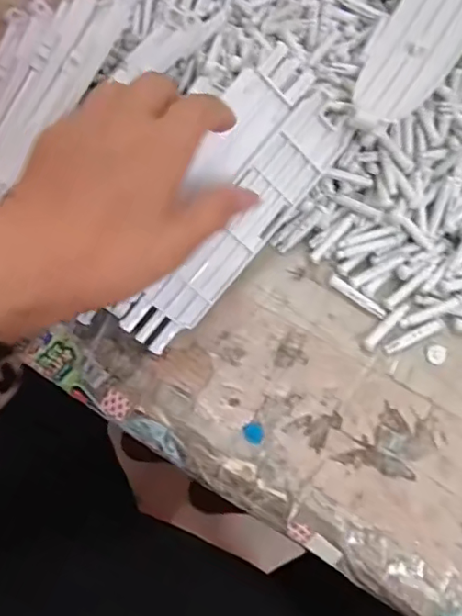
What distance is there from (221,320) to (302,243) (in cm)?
7.3

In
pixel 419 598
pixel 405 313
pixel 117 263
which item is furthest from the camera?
pixel 405 313

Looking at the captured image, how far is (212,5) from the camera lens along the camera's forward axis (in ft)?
1.223

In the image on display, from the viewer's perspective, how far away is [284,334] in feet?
1.108

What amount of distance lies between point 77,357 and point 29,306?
0.119 meters

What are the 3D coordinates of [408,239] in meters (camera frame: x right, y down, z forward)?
(0.112, -0.044, 0.351)

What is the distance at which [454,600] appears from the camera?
0.299 meters

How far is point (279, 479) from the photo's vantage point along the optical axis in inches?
12.34

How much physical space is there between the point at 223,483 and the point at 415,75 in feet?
0.868

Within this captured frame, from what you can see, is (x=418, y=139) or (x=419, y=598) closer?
(x=419, y=598)

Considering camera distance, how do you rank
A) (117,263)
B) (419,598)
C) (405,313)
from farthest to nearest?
1. (405,313)
2. (419,598)
3. (117,263)

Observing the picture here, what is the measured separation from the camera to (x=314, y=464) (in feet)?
1.038

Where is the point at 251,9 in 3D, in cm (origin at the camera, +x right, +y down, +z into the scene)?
(1.4, -20.6, 37.3)

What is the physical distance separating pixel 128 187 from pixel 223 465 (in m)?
0.170

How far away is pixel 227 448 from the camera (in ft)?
1.045

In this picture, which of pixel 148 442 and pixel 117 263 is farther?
pixel 148 442

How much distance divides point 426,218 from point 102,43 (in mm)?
237

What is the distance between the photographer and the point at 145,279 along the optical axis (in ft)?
0.808

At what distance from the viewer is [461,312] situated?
340 mm

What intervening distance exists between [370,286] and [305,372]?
68mm

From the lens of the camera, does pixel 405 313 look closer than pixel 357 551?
No

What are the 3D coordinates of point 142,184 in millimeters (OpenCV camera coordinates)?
(-37, -52, 231)

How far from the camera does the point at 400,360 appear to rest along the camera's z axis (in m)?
0.337
